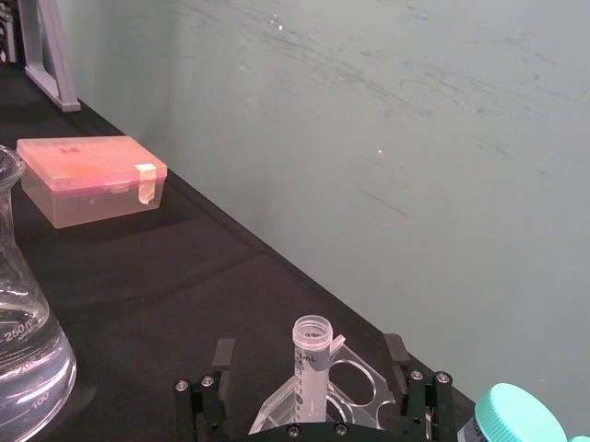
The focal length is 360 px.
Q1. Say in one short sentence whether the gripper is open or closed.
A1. The gripper is open, with its two fingers spread apart.

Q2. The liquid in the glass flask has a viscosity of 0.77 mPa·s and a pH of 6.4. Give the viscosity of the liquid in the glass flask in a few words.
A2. 0.77 mPa·s

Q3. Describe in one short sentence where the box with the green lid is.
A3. The box's lid is pinkish-orange, not green, and it sits on the black surface near the wall at the left.

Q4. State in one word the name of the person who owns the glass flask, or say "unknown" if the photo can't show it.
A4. Unknown

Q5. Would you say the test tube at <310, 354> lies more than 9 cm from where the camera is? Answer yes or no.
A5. yes

